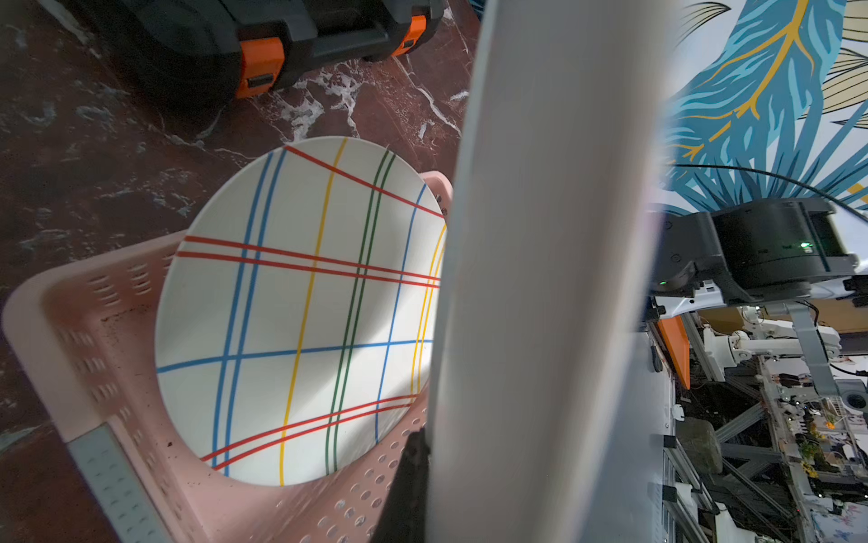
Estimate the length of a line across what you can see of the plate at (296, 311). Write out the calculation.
True span ~ 22.9 cm
Opposite edges: (274, 485), (319, 138)
Apparent span = sqrt((319 - 274)**2 + (485 - 138)**2) = 350 px
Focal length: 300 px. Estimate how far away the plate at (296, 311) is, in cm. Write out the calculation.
Distance = focal length * true span / apparent span = 300 * 22.9 / 350 = 19.6 cm
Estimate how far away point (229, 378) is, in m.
0.19
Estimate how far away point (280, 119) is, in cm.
30.3
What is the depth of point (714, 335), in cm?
122.6
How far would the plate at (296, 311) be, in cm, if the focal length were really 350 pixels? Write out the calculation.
Distance = focal length * true span / apparent span = 350 * 22.9 / 350 = 22.9 cm
